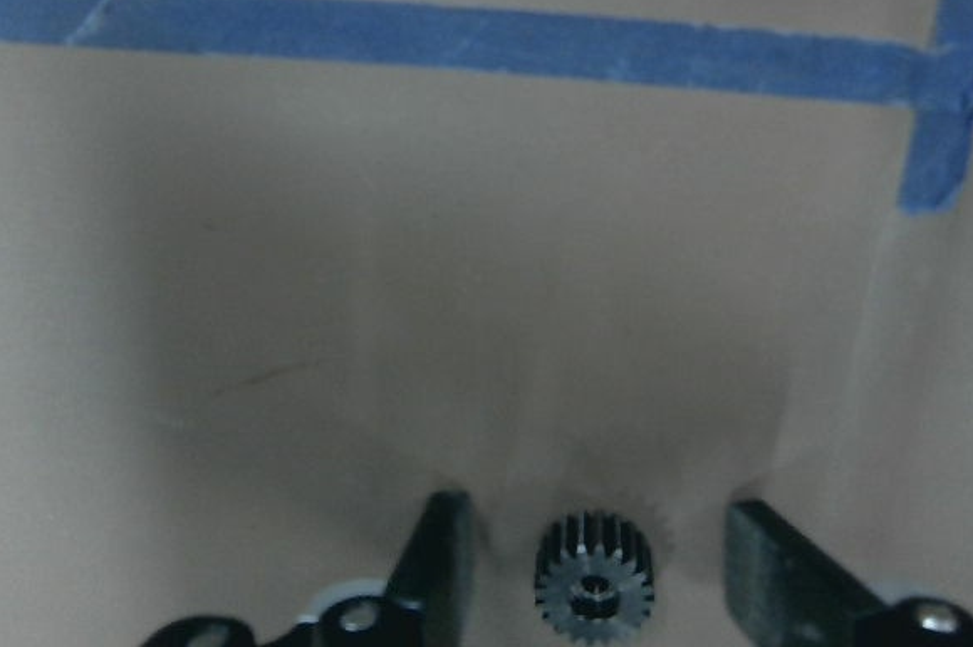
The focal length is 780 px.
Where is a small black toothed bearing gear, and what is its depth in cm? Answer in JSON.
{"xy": [594, 559], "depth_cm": 13.7}
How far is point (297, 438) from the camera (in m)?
0.15
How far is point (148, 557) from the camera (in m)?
0.16
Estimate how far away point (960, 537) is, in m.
0.14
